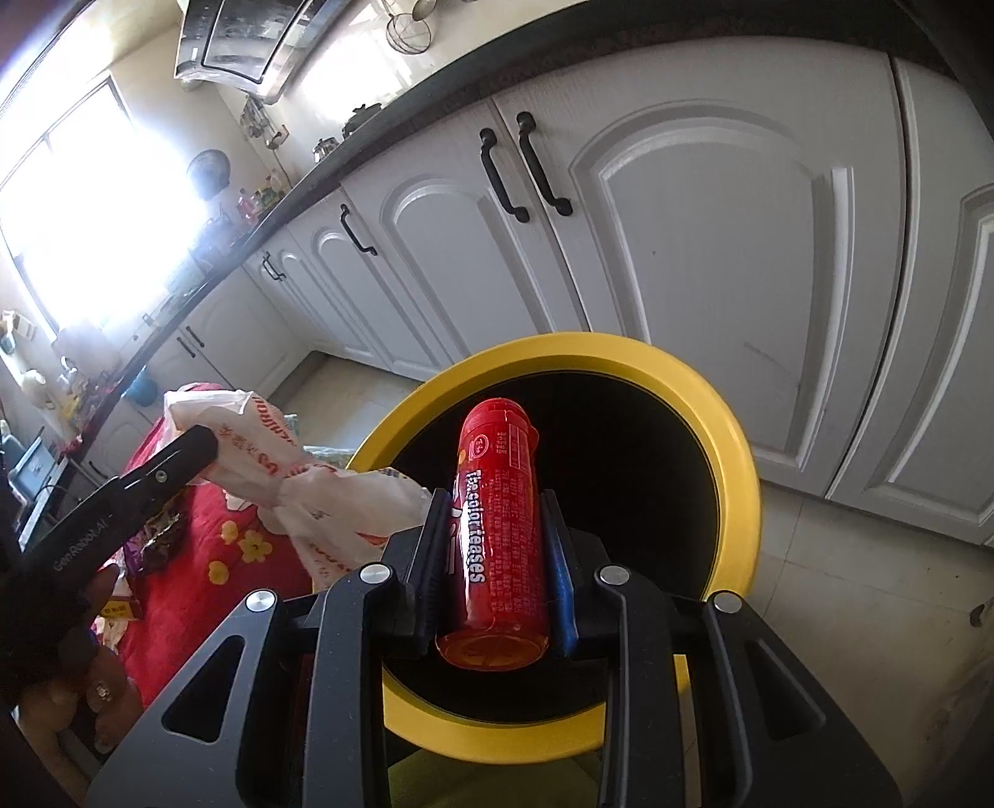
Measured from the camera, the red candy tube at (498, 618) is 7.6 centimeters away.
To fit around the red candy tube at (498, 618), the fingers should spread 2.5 centimeters.
